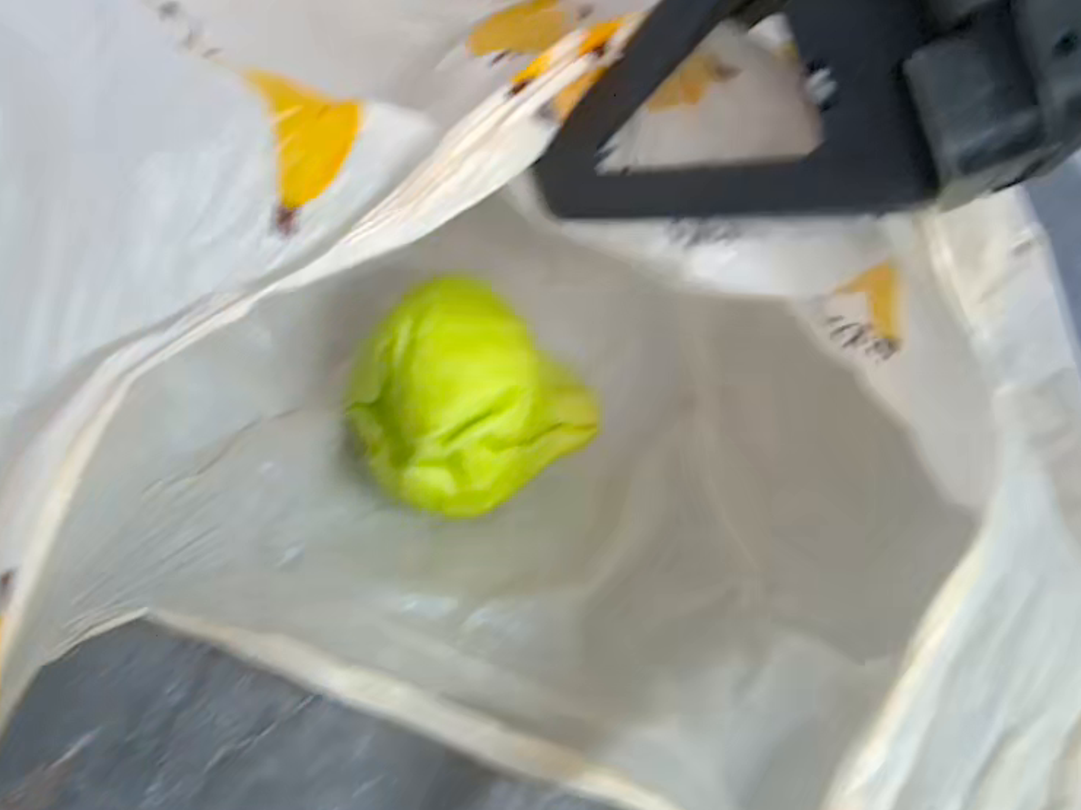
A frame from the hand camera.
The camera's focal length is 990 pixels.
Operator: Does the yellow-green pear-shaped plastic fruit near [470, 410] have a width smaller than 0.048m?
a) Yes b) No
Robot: b)
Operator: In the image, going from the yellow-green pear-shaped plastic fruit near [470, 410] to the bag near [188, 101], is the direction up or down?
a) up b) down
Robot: a)
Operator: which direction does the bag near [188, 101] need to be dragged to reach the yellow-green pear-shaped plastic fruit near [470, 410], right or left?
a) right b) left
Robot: a)
